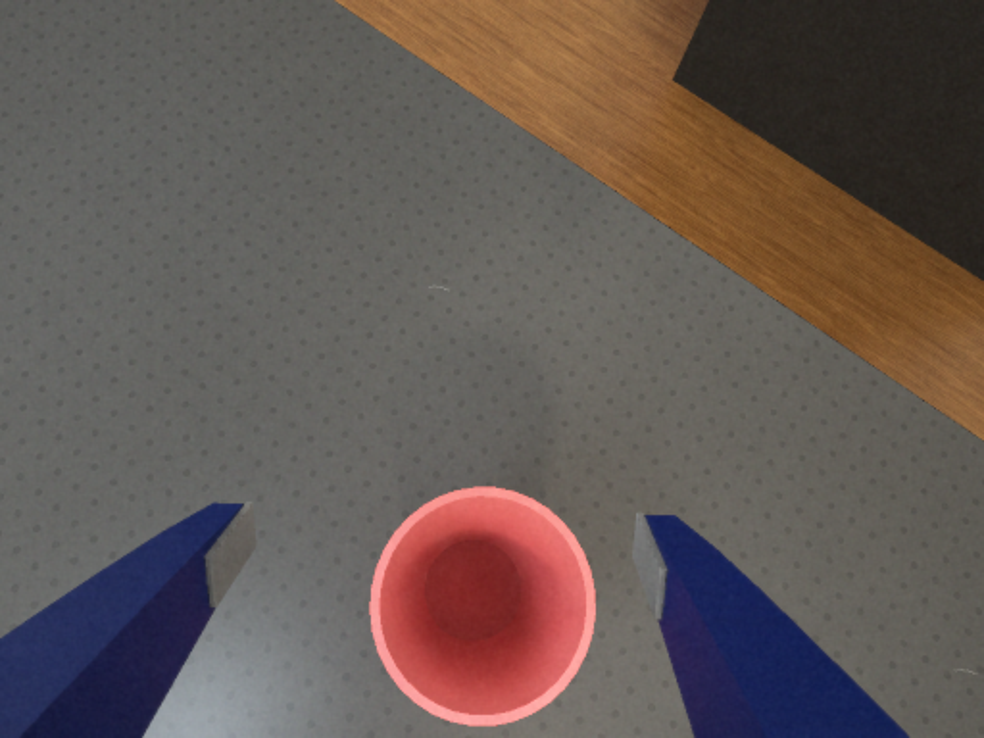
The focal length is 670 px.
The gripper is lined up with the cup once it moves 6 millimetres to the right and 114 millimetres down.
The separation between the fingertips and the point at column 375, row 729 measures 194 millimetres.
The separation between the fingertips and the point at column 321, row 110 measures 309 millimetres.
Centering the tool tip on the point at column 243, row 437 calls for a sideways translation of 114 millimetres to the left.
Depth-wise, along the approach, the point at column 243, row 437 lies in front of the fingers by 169 millimetres.
